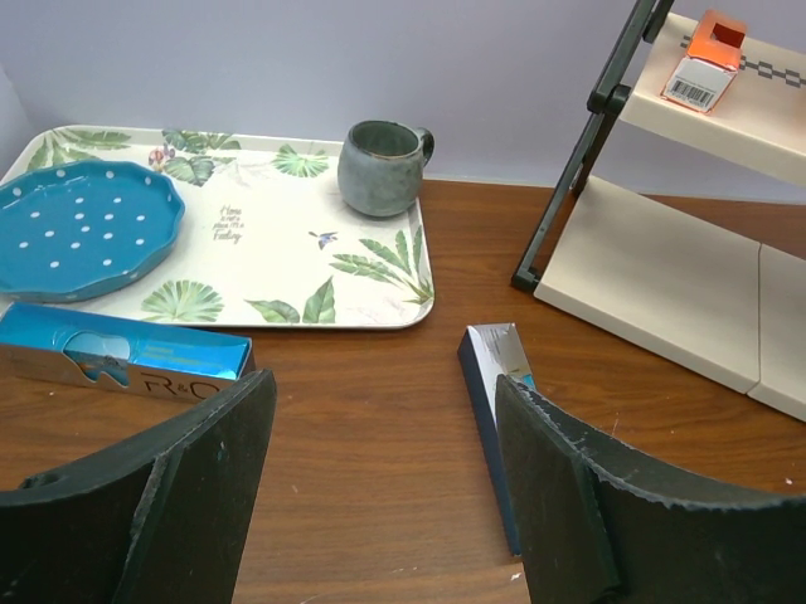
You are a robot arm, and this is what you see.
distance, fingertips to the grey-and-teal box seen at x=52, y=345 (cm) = 34.0
